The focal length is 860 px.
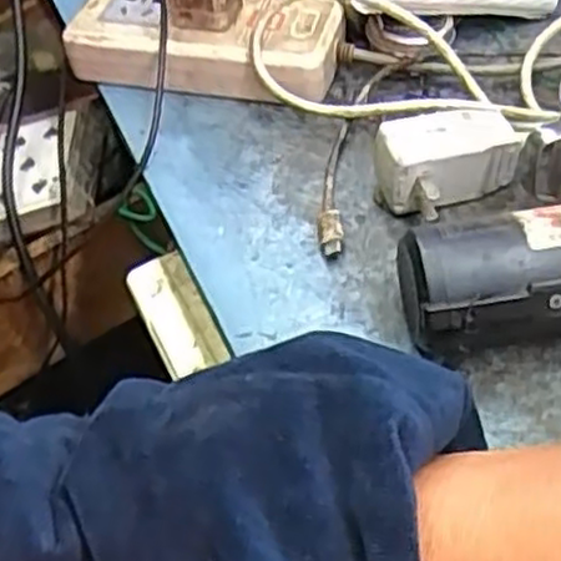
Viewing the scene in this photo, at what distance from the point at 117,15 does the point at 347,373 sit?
31.9 cm

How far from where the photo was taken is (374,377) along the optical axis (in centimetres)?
25.8

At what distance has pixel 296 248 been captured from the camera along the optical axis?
1.351 ft

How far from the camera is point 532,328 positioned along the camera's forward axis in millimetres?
336

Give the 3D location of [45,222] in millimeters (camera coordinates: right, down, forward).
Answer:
(-147, -38, 574)

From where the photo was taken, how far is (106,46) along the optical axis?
48.9cm

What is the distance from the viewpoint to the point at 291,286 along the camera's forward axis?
39.7cm

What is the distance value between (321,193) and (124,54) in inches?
5.71

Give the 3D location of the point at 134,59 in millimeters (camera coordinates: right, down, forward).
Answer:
(-80, -123, 488)

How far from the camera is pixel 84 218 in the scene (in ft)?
1.888

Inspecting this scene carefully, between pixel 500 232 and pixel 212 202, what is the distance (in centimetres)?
16.1

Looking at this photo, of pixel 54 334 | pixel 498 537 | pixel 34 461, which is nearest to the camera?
pixel 498 537

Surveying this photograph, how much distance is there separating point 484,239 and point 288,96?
17.7cm

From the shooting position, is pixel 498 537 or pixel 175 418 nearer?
pixel 498 537

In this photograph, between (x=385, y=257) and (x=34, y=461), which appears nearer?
(x=34, y=461)

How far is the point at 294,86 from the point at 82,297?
0.230 m

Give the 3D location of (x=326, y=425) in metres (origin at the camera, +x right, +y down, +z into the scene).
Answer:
(0.014, 0.043, 0.262)

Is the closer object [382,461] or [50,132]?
[382,461]

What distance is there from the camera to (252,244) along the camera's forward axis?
419mm

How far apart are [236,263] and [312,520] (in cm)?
18.5

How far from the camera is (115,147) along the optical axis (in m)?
0.636

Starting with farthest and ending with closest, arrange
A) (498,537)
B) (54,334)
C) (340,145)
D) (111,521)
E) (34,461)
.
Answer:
(54,334) > (340,145) > (34,461) > (111,521) > (498,537)

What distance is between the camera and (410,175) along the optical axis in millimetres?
395
